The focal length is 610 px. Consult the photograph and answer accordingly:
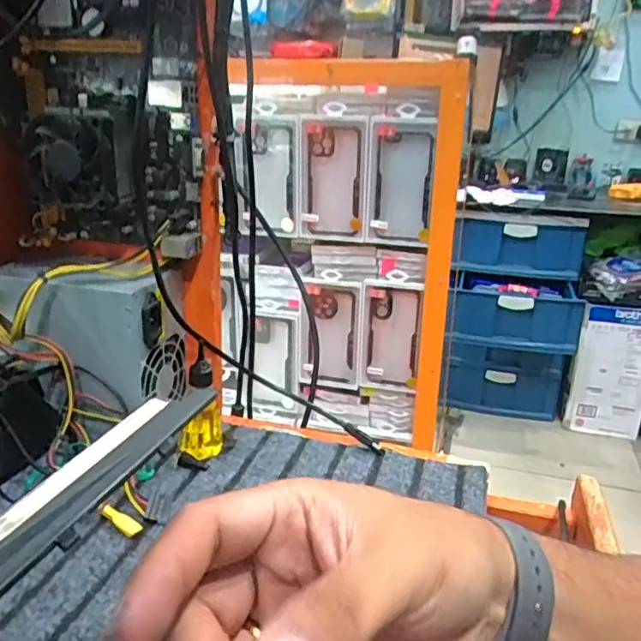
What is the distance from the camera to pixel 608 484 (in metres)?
1.891

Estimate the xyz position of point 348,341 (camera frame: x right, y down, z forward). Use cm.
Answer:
(4.7, 3.6, 104.3)

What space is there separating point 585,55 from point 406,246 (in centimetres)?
175.6

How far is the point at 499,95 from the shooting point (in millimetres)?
2277

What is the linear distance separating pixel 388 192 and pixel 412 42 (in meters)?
1.173

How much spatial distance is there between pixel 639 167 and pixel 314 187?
78.86 inches

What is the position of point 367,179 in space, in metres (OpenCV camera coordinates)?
(0.073, -0.219, 0.957)

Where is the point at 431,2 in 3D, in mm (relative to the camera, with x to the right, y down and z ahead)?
(426, -1223, 2363)

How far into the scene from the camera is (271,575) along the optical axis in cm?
20.8

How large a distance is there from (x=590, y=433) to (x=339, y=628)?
230.4cm

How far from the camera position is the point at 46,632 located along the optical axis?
354mm

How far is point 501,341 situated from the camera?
1.993 meters

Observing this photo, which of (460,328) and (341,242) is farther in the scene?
(460,328)

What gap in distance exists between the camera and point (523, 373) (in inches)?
89.11

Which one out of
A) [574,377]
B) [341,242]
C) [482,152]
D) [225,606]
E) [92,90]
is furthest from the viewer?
[482,152]

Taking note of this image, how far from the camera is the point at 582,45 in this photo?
7.278ft

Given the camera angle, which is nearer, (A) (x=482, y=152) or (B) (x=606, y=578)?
(B) (x=606, y=578)

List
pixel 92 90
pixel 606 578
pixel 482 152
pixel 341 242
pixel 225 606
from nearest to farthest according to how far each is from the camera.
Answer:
pixel 225 606 → pixel 606 578 → pixel 92 90 → pixel 341 242 → pixel 482 152

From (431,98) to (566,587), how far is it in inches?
29.96

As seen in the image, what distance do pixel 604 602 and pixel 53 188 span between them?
0.470 m

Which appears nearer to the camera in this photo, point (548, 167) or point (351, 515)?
point (351, 515)

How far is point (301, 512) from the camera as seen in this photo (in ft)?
0.690

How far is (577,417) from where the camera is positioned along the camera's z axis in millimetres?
2237
